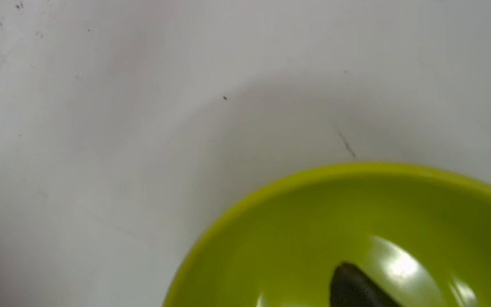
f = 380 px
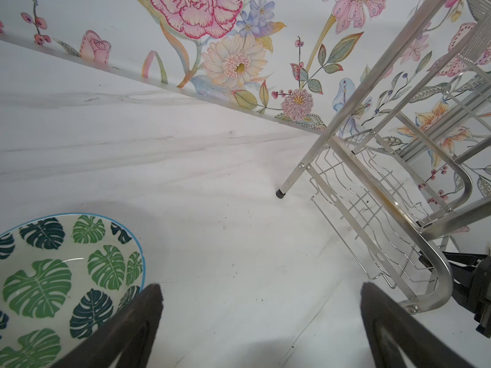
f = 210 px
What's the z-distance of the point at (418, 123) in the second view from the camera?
24.2 inches

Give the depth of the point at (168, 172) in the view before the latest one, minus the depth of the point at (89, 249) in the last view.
-3.1 inches

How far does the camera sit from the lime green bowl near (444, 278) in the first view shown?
6.0 inches

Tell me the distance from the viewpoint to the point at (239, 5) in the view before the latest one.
5.7 inches

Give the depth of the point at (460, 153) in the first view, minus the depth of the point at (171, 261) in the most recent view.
-4.6 inches

